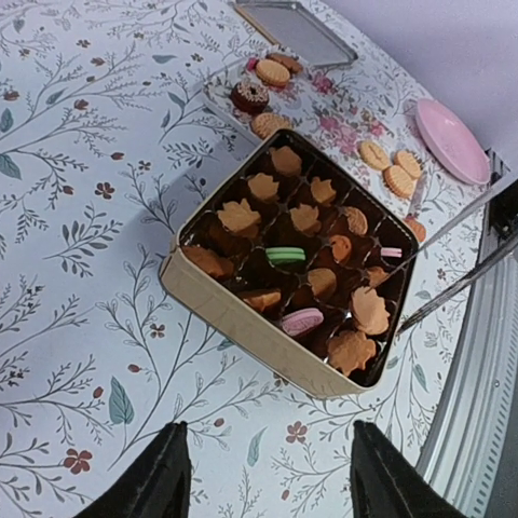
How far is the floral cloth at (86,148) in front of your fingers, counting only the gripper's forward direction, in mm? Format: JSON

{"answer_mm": 237}

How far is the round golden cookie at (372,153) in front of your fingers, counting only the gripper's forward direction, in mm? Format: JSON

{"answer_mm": 411}

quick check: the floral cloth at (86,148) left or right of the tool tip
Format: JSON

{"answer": "left"}

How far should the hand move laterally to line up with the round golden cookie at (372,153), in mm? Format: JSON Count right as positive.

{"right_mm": 134}

